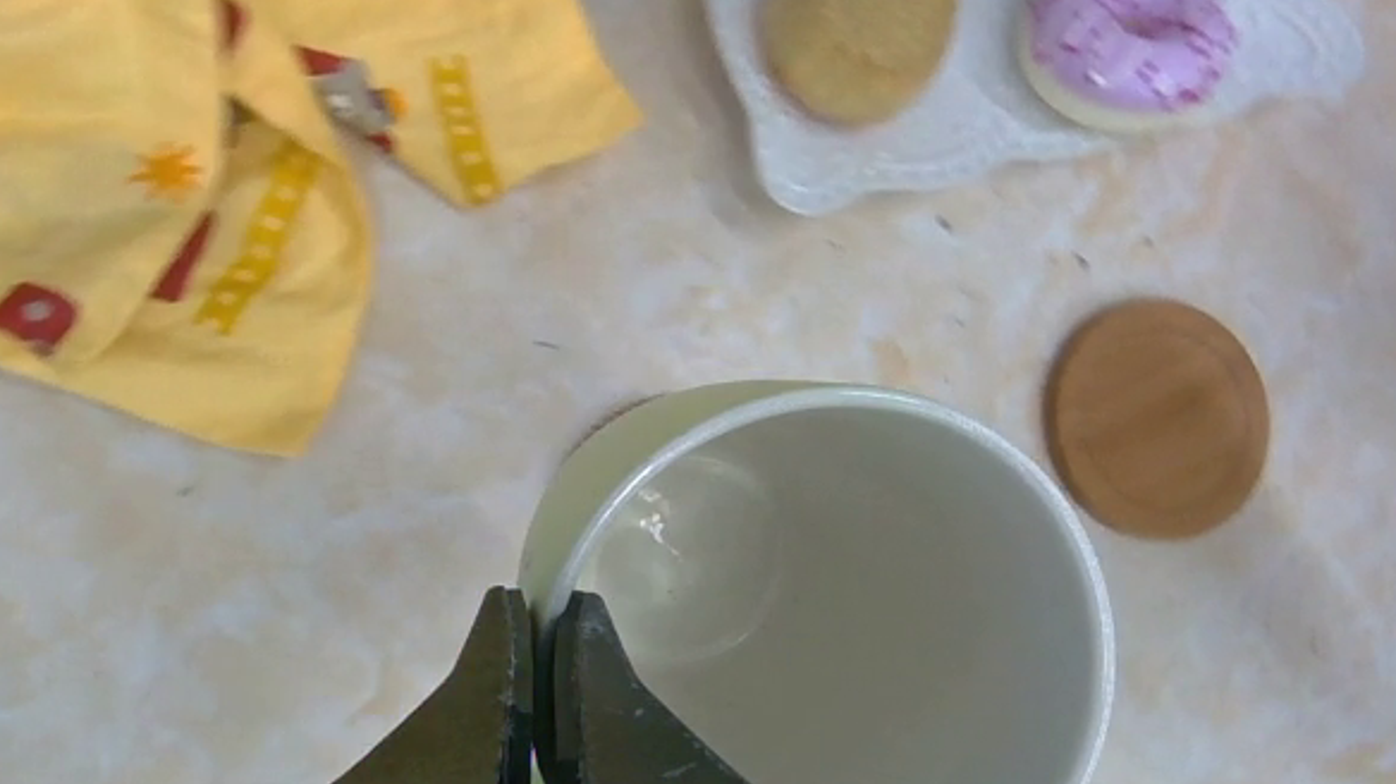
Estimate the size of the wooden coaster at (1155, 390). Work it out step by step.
Real size ≈ 8.9 cm
Edge pixels: (1156, 299), (1156, 536)
Size in the image = 536 - 299 = 237 px
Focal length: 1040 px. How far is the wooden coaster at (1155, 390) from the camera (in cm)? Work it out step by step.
Distance = focal length × real size / size in the image = 1040 × 8.9 / 237 = 39.1 cm
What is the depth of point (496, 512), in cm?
35.1
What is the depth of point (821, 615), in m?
0.208
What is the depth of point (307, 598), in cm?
34.0
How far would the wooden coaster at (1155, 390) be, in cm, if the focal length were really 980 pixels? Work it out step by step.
Distance = focal length × real size / size in the image = 980 × 8.9 / 237 = 36.8 cm
